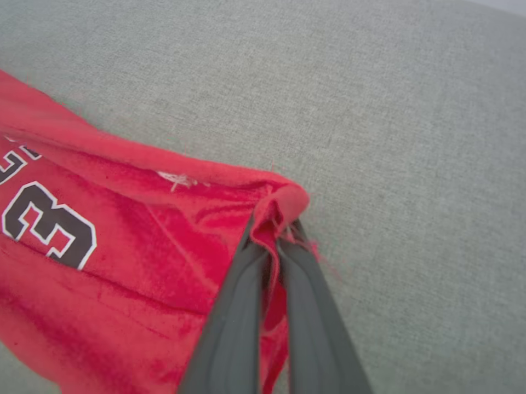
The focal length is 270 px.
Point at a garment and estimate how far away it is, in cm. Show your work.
Location: (90, 288)
Endpoints: (33, 368), (129, 142)
Size in pixels = √((129 - 33)² + (368 - 142)²) = 246 px
True size ≈ 15.2 cm
Depth = focal length × true size / size in pixels = 270 × 15.2 / 246 = 16.7 cm
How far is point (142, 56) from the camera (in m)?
0.24
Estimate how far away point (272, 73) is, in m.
0.22
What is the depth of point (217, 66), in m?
0.23
